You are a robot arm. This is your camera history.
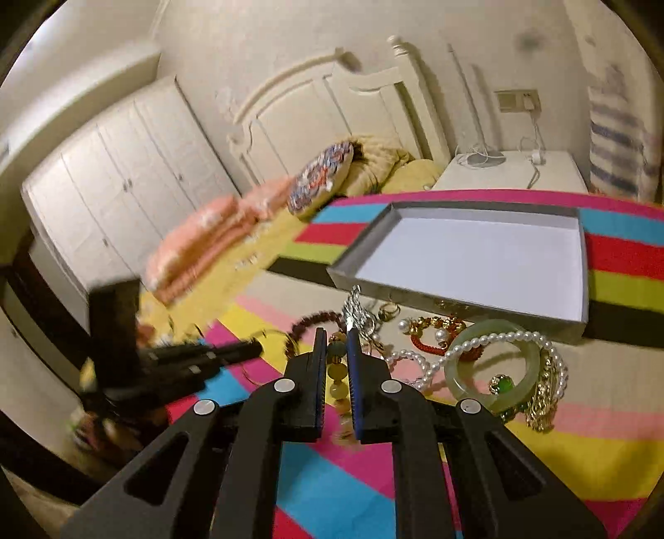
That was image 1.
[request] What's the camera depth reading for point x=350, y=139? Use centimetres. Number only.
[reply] 106.6
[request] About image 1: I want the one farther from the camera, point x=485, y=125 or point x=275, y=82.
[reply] point x=275, y=82
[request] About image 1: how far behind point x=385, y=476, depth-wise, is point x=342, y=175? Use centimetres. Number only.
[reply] 75.1
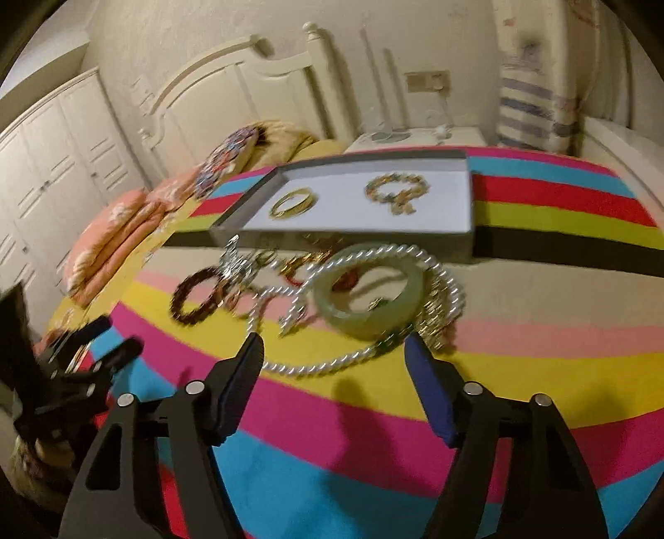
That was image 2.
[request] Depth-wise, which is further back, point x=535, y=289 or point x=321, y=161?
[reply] point x=321, y=161
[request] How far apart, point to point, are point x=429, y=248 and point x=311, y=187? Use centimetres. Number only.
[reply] 22.5
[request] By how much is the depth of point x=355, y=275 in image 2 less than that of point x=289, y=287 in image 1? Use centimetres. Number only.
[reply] 19.4
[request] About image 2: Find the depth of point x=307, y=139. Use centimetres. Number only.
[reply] 100.3
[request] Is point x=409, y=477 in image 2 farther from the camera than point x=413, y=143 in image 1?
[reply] no
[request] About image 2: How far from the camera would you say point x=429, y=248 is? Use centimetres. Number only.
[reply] 18.5
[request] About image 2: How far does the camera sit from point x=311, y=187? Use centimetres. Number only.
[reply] 35.3
